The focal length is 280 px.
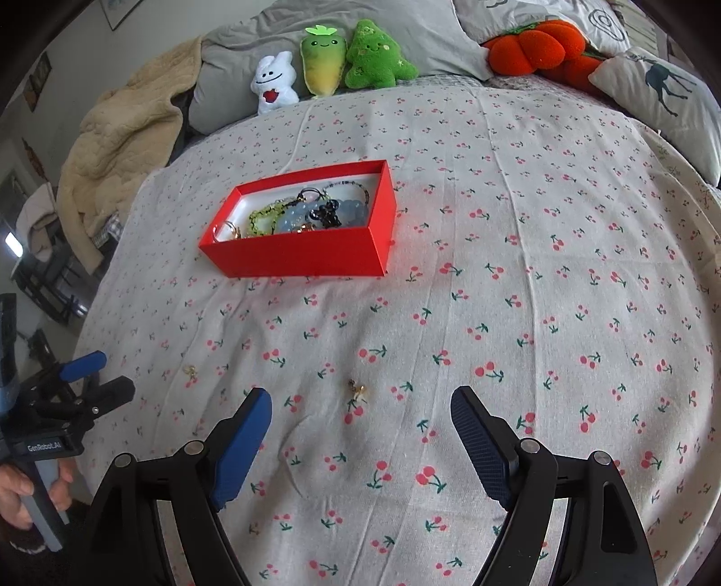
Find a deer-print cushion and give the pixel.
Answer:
(666,94)

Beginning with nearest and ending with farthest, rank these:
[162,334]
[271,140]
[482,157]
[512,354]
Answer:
[512,354] → [162,334] → [482,157] → [271,140]

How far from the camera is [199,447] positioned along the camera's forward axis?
68 mm

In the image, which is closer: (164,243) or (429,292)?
(429,292)

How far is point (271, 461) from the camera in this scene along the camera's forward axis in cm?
16.1

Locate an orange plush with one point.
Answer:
(536, 45)

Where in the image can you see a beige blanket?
(121, 144)

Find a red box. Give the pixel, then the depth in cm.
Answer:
(295, 257), 22.4 cm

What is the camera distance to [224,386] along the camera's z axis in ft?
0.67

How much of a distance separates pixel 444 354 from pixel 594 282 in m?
0.14

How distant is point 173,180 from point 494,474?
2.405 feet

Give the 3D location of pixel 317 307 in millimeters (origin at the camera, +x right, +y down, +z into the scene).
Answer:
(-36, -8, 222)

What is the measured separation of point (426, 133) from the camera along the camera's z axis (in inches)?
12.58

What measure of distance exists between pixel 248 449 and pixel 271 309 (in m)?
0.16

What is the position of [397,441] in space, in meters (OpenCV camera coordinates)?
(0.021, 0.074, 0.152)

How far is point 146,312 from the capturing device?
280mm

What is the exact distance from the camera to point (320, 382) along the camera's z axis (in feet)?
0.62

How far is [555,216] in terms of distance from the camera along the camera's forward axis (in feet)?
0.68

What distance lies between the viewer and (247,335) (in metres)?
0.23

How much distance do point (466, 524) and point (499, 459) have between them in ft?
0.30

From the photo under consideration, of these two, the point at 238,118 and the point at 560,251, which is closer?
the point at 560,251
